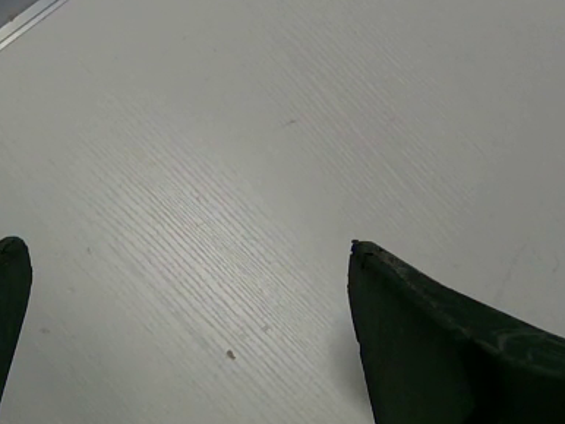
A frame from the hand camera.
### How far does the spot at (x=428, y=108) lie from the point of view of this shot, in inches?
Maybe 18.3 in.

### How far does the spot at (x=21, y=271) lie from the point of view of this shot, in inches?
Maybe 5.4 in.

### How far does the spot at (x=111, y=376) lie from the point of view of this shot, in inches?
Maybe 13.9 in.

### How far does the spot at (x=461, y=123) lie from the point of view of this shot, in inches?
Maybe 18.6 in.

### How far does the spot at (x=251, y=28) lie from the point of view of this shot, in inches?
Maybe 16.5 in.

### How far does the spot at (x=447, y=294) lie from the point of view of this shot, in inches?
Maybe 4.3 in.

